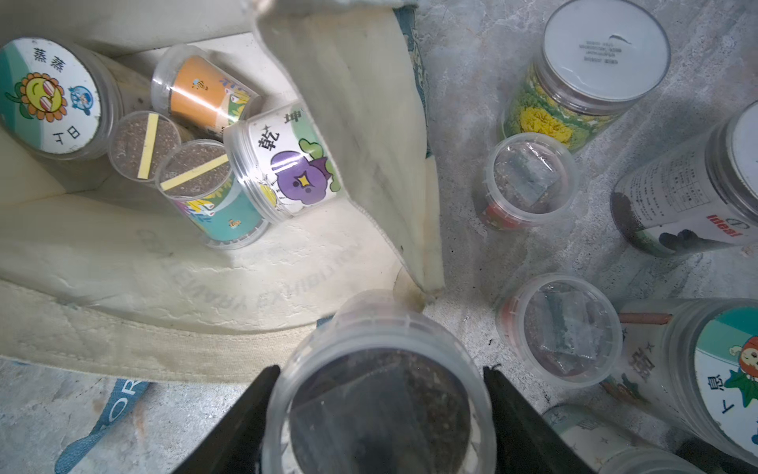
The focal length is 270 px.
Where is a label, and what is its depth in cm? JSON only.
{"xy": [209, 97], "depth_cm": 22.0}
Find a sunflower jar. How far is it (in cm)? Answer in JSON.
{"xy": [601, 61], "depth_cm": 19.3}
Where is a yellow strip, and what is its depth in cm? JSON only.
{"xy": [217, 162], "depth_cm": 19.4}
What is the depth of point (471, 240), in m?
0.26
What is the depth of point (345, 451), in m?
0.07
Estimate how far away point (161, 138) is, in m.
0.21
